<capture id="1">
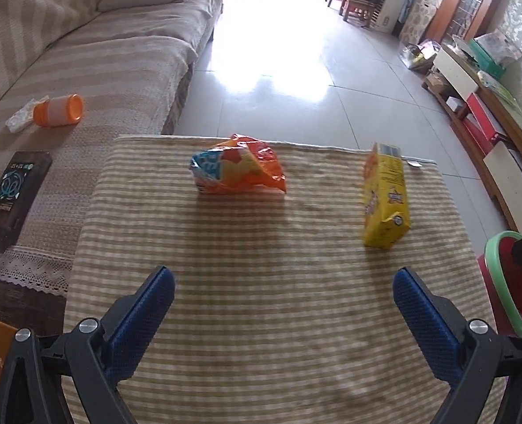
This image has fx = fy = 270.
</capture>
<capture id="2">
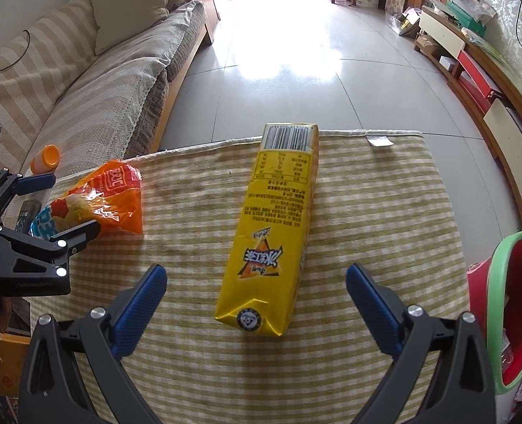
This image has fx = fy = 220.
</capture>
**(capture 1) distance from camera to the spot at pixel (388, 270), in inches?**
By my estimate, the spot at pixel (388, 270) is 11.7 in from the camera.

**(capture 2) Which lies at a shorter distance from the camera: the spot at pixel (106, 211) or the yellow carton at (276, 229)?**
Weighing the spot at pixel (106, 211) against the yellow carton at (276, 229) for camera distance, the nearer is the yellow carton at (276, 229).

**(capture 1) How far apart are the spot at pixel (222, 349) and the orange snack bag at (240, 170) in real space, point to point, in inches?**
Measured in 3D, the distance from the spot at pixel (222, 349) to the orange snack bag at (240, 170) is 7.2 in.

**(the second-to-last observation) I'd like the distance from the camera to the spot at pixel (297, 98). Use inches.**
Along the camera's viewing axis, the spot at pixel (297, 98) is 48.7 in out.

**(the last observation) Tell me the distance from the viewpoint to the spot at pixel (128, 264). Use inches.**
The spot at pixel (128, 264) appears at a camera distance of 7.0 in.

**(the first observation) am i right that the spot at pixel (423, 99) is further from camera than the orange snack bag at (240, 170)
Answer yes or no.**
Yes

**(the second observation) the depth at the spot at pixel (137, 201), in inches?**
The camera sees the spot at pixel (137, 201) at a depth of 7.3 in.

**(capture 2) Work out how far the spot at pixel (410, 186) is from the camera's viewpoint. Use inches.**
The spot at pixel (410, 186) appears at a camera distance of 6.8 in.

